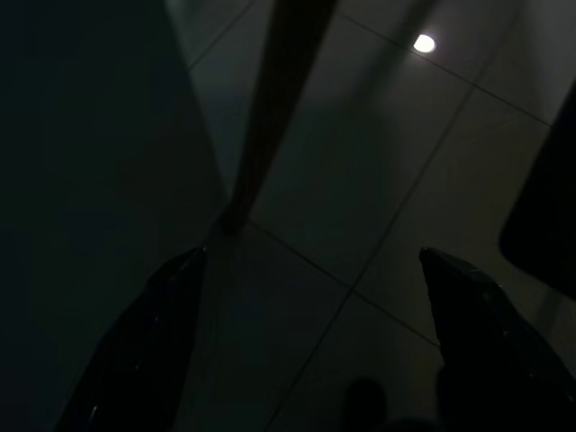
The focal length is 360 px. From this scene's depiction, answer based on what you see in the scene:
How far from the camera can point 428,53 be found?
834 millimetres

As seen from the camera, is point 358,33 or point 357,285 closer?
point 357,285

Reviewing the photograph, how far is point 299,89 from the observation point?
0.35 m

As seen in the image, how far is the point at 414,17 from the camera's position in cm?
85.9

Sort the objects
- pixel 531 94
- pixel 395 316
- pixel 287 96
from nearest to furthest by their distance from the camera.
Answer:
pixel 287 96, pixel 395 316, pixel 531 94

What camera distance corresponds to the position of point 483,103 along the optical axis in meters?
0.80

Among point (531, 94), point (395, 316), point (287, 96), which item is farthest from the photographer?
point (531, 94)

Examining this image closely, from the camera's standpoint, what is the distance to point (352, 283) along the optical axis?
0.66m

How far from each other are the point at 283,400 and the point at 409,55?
77.8 cm

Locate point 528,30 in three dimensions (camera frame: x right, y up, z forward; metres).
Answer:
(0.573, 0.445, 0.848)

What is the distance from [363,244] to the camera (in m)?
0.68

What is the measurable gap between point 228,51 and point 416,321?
0.69 m

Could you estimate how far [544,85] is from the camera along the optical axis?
2.670ft

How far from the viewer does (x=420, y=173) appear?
0.74m

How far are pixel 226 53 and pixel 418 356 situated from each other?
73.7 centimetres

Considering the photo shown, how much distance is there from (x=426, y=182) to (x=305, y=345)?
0.40m

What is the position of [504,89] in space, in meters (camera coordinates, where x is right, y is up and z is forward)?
(0.492, 0.289, 0.810)

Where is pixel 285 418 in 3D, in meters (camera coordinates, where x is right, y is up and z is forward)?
(-0.004, -0.330, 0.586)

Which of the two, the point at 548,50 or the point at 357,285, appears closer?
the point at 357,285

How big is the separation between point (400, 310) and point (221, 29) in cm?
72.8

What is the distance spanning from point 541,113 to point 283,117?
2.343ft

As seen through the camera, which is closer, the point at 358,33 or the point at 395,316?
the point at 395,316

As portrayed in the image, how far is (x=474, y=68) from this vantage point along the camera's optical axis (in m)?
0.82
